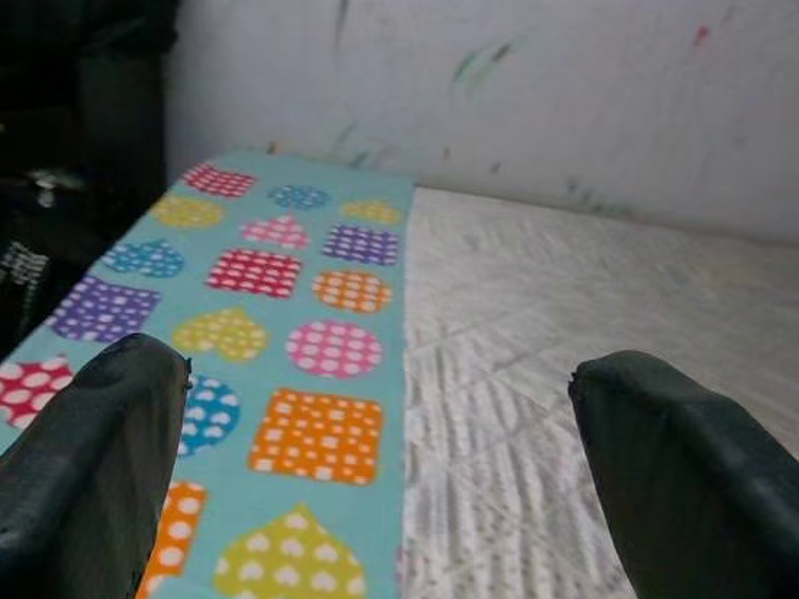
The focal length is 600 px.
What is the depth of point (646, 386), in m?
0.083
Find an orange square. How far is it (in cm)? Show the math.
Pixel: (313, 435)
Opposite edges: (259, 428), (378, 445)
Span in pixels = √((378 - 259)² + (445 - 428)²) = 120 px
Physical span ≈ 13.4 cm
Distance = focal length · physical span / span in pixels = 600 · 13.4 / 120 = 67.0 cm
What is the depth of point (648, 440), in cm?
8.0
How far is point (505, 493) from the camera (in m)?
0.622
